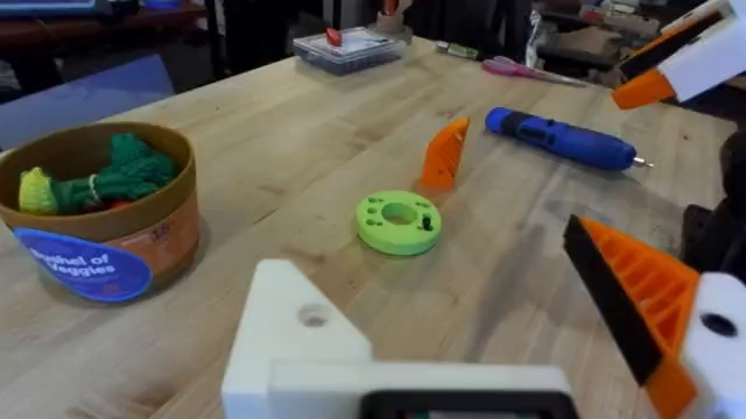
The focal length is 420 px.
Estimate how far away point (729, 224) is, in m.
0.39
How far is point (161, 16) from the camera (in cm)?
139.3
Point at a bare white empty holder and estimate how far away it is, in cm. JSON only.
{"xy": [291, 338], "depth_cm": 10.0}
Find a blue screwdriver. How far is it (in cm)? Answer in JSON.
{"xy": [560, 137], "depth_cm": 59.3}
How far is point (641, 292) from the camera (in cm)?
12.9
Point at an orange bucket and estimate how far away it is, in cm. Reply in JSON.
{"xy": [100, 221], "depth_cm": 28.0}
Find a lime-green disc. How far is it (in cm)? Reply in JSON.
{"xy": [398, 221], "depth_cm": 45.4}
